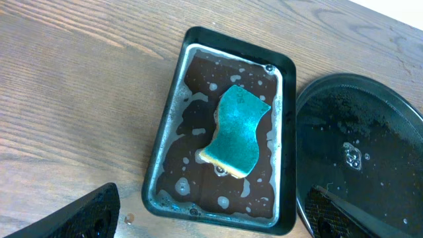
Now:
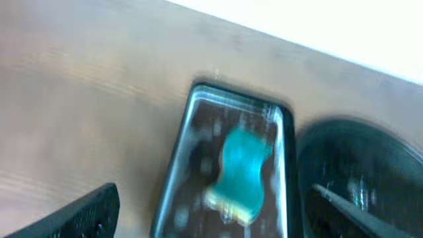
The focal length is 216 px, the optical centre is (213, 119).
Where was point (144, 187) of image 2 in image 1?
[136, 145]
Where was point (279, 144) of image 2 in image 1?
[278, 102]
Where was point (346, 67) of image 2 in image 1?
[357, 19]
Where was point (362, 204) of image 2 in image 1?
[355, 164]
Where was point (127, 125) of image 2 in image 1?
[115, 81]
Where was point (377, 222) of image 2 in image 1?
on the gripper
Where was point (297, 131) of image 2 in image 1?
[297, 89]
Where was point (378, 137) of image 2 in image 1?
[381, 96]
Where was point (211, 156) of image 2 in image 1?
[206, 113]
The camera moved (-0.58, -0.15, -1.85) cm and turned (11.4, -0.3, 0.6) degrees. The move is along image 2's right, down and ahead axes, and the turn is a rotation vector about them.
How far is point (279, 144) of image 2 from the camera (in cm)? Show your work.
In image 1: (278, 102)
Lens distortion: small
Corrected for the turn = (278, 102) rotated by (-11.4, 0.3, -0.6) degrees = (280, 144)
Shift in x = 280 - 279 = 1 px, too small to triangulate
Depth by eye: about 36.2 cm
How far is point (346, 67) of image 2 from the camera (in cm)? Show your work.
In image 1: (357, 19)
Lens distortion: small
Corrected for the turn = (357, 19) rotated by (-11.4, 0.3, -0.6) degrees = (348, 66)
Shift in x = 348 - 346 = 2 px, too small to triangulate
Depth by eye: about 59.1 cm
